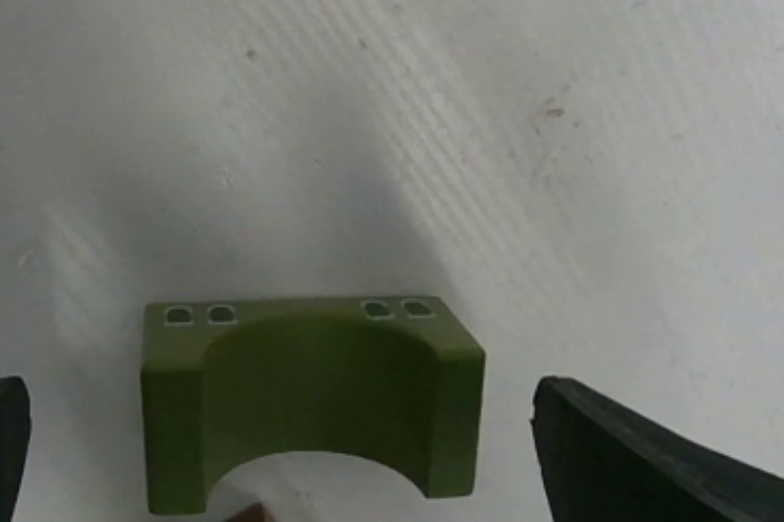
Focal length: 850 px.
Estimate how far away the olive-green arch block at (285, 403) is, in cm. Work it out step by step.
Actual size ≈ 5.8 cm
Edge pixels: (145, 410), (480, 394)
Size in the image = sqrt((480 - 145)^2 + (410 - 394)^2) = 335 px
Distance = focal length * actual size / size in the image = 850 * 5.8 / 335 = 14.7 cm
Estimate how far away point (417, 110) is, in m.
0.159
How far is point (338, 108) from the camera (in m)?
0.157
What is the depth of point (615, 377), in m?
0.184
